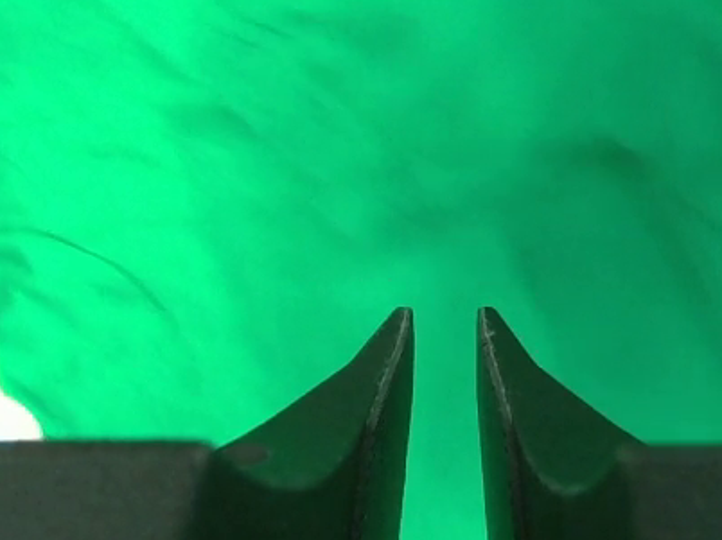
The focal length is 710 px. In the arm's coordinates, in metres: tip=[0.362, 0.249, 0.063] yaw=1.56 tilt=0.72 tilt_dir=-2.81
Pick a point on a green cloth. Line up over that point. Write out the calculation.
Green cloth: pixel (651, 72)
Going straight down, the gripper lands at: (491, 272)
Gap right in the image ≈ 0.038 m
Gap up in the image ≈ 0.052 m
Image right, in the arm's axes = (cos(yaw), sin(yaw)) = (cos(1.56), sin(1.56)) = (0.011, 1.000)
Image up, in the arm's axes = (-sin(yaw), cos(yaw)) = (-1.000, 0.011)
Move = gap right * image right + gap up * image up = 0.038 * (0.011, 1.000) + 0.052 * (-1.000, 0.011) = (-0.052, 0.039) m
Goal = tip + move = (0.362, 0.249) + (-0.052, 0.039) = (0.310, 0.288) m
Length of the move = sqrt((-0.052)^2 + 0.039^2) = 0.065 m
Already lined up (within 0.02 m)? 0.065 >= 0.02, so no
